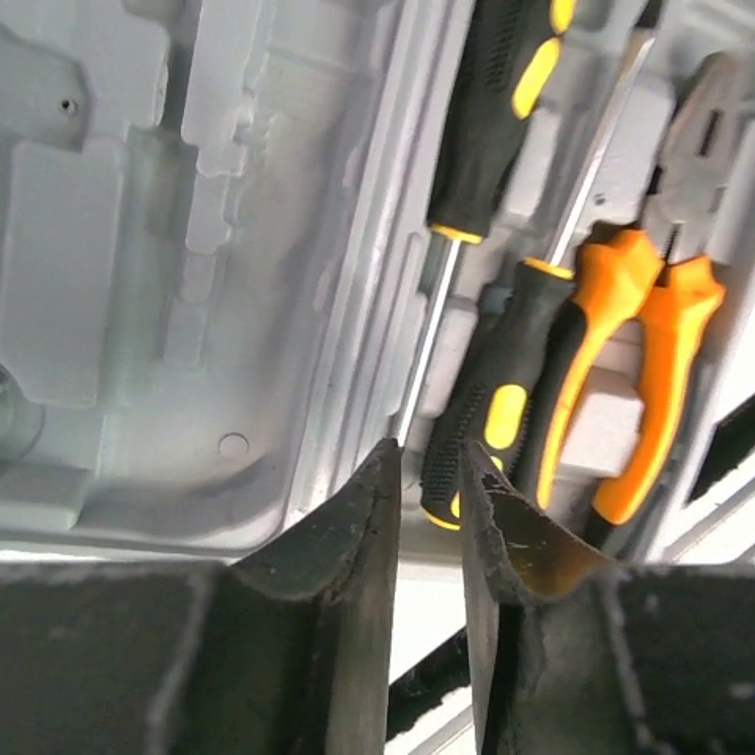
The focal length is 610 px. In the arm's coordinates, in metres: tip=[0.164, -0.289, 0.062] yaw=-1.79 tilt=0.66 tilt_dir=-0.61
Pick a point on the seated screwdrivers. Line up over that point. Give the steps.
Seated screwdrivers: at (504, 401)
Where the gripper would land: (396, 411)
Error right in the picture ≈ 0.029 m
Error up in the picture ≈ 0.003 m
Picture right, in the arm's axes = (cos(yaw), sin(yaw)) = (cos(-1.79), sin(-1.79)) = (-0.217, -0.976)
Picture up, in the arm's axes = (-sin(yaw), cos(yaw)) = (0.976, -0.217)
Move = error right * picture right + error up * picture up = 0.029 * (-0.217, -0.976) + 0.003 * (0.976, -0.217) = (-0.003, -0.029) m
New position = tip + move = (0.164, -0.289) + (-0.003, -0.029) = (0.161, -0.318) m
Distance to move = sqrt((-0.003)^2 + (-0.029)^2) = 0.029 m
Lined up to begin with (within 0.02 m)? 0.029 >= 0.02, so no
